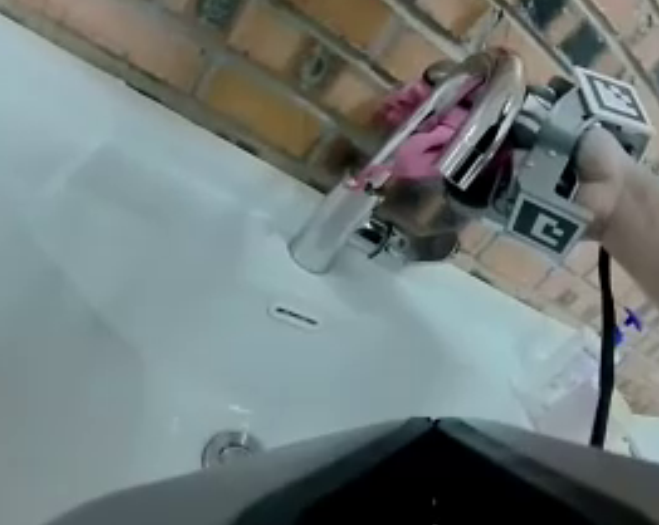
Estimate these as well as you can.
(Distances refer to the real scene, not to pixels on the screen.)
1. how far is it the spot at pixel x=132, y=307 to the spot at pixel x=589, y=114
About 382 mm.
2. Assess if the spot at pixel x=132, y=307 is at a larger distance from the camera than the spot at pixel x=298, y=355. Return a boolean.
False
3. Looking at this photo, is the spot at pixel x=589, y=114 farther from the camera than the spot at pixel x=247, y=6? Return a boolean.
False
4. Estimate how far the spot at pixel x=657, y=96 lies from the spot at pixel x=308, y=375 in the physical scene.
About 492 mm.
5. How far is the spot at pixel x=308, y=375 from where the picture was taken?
About 348 mm.
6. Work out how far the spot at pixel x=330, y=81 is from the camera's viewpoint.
About 336 mm.
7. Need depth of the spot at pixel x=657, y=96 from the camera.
About 307 mm.
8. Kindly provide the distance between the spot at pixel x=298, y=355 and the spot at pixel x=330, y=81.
About 256 mm.
